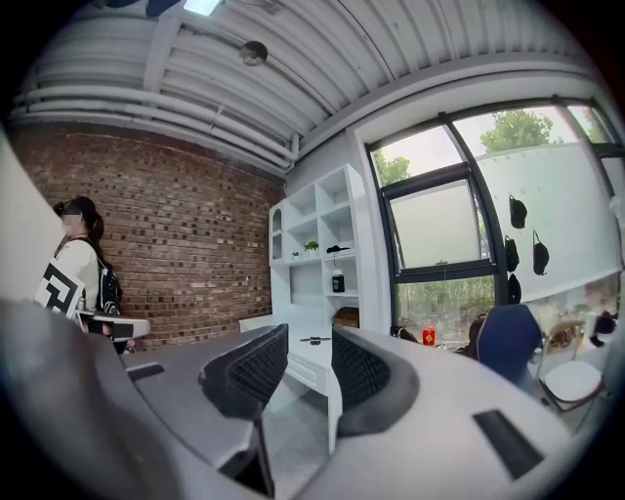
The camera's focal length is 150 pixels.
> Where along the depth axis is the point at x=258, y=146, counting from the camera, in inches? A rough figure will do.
52 in
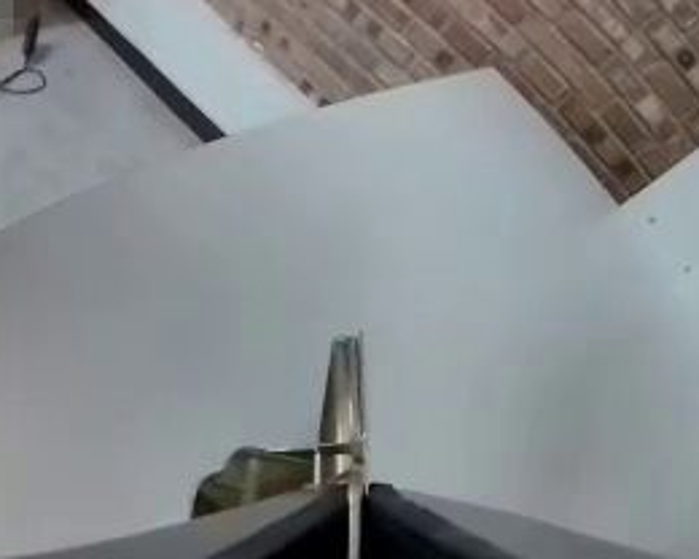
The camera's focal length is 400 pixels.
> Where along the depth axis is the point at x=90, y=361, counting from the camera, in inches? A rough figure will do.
5 in
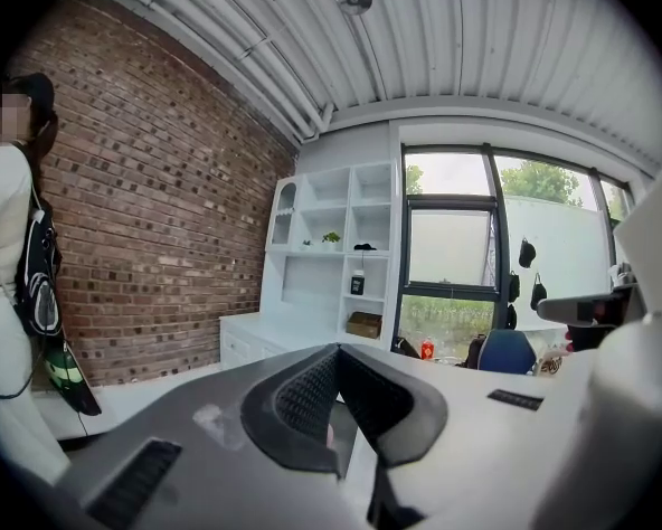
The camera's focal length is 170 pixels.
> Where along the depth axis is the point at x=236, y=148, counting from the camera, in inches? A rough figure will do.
42 in
